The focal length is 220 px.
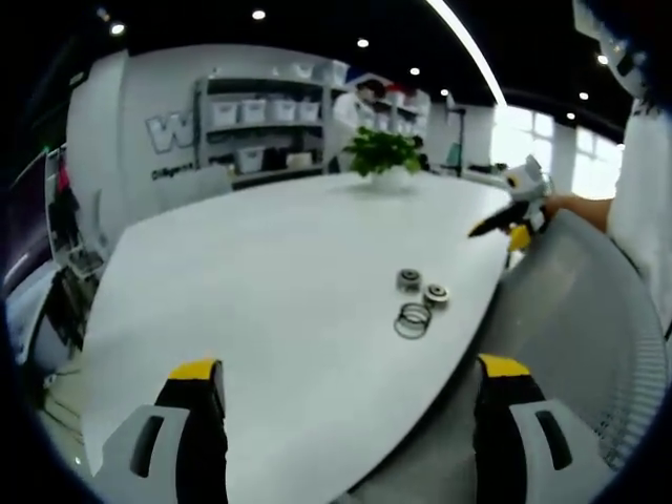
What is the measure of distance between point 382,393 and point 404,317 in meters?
0.114

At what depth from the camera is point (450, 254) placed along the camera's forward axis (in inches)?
17.54

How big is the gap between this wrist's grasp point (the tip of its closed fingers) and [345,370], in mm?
119

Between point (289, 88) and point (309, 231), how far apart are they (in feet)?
8.027

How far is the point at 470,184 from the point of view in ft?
4.748

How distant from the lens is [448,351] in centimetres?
23.1

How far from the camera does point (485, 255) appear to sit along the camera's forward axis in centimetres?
44.4

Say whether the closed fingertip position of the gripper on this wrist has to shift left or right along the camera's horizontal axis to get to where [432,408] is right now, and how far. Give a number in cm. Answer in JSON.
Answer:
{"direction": "right", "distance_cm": 9.5}

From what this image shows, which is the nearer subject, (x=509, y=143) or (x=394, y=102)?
(x=394, y=102)

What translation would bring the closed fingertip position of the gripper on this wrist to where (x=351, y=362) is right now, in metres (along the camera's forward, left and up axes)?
(0.111, -0.005, -0.056)

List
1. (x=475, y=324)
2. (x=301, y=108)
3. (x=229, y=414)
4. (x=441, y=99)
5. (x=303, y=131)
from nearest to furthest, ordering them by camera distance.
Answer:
(x=229, y=414) < (x=475, y=324) < (x=301, y=108) < (x=303, y=131) < (x=441, y=99)

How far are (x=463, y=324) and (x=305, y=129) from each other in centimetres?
309.9

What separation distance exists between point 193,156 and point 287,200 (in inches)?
78.39

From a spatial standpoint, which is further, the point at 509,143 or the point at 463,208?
the point at 509,143

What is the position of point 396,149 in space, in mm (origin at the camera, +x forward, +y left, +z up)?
(827, -217, 450)

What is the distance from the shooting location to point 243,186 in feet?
7.749

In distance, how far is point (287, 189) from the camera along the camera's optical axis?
1.017 m

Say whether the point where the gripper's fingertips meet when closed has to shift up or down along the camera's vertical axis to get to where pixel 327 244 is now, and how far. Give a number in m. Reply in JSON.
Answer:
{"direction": "up", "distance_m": 0.090}

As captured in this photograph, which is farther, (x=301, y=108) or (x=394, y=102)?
(x=394, y=102)

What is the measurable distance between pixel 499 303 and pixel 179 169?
2752 mm

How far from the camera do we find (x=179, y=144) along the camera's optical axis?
5.549 feet

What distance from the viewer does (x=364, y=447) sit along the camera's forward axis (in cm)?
14.1

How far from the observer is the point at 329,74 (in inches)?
78.25

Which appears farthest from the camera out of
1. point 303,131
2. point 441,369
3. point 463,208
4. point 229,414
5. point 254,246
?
point 303,131

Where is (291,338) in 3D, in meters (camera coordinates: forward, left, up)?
(0.256, 0.064, -0.098)

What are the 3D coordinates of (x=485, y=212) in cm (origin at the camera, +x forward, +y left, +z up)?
(77.1, -58.3, 18.9)

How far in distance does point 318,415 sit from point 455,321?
0.214 metres
